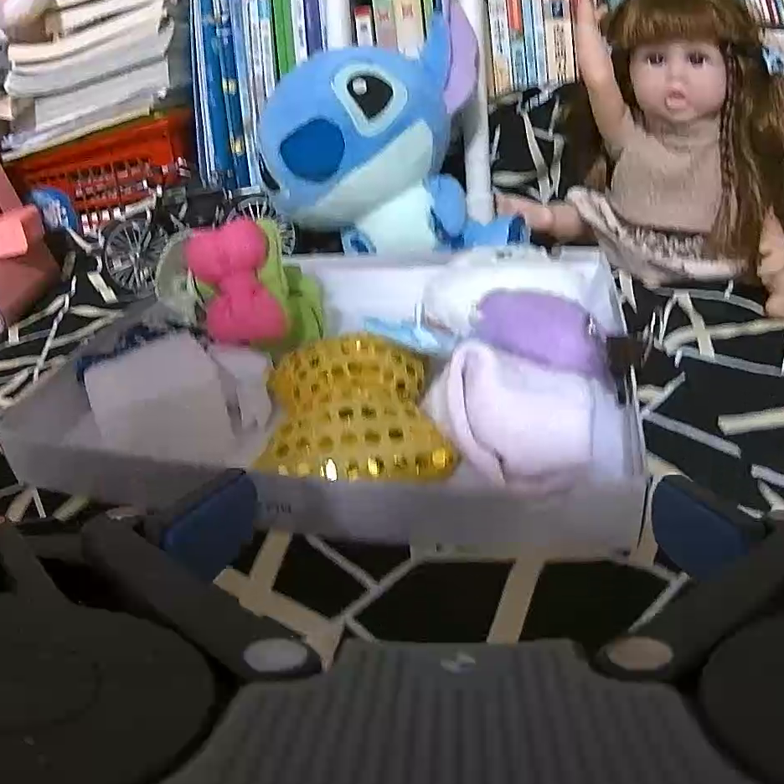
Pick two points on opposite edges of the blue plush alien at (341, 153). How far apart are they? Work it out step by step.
Actual size ≈ 13.4 cm
Opposite edges: (263, 174), (450, 125)
Size in the image = √((450 - 263)² + (174 - 125)²) = 193 px
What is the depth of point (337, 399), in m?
0.259
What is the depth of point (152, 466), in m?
0.228
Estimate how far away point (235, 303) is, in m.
0.305
